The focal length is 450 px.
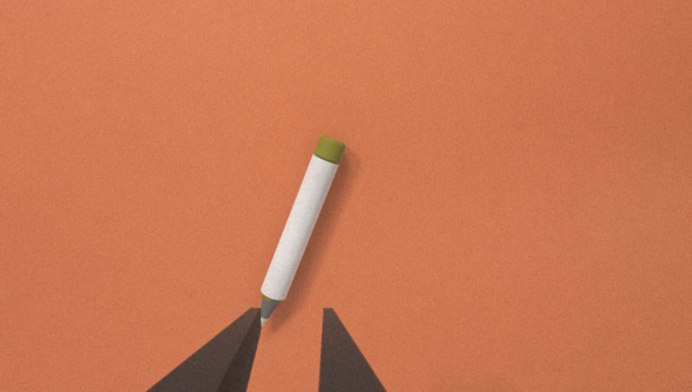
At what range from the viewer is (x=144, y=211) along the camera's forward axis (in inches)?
7.55

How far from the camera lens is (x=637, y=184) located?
198 millimetres

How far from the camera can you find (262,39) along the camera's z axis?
0.180 m

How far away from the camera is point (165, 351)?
0.672ft

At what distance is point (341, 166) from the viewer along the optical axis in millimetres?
191

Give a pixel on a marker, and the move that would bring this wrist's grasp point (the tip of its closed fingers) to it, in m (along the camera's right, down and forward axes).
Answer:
[300,222], offset (-0.004, -0.022, 0.063)

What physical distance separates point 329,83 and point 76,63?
10.0cm

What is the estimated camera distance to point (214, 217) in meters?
0.193

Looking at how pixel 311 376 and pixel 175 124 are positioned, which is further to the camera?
pixel 311 376

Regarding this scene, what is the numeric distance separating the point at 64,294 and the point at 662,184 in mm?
265

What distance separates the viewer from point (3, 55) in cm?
17.7

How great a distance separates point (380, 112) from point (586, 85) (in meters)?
0.087

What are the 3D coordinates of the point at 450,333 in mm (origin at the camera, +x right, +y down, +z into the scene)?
(48, 63, 209)

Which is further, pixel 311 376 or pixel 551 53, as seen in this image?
pixel 311 376

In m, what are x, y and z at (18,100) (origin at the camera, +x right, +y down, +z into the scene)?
(-0.131, -0.038, 0.181)

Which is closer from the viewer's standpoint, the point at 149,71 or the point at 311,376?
the point at 149,71

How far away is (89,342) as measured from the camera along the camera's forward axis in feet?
0.664

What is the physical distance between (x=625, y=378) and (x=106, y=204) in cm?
25.1
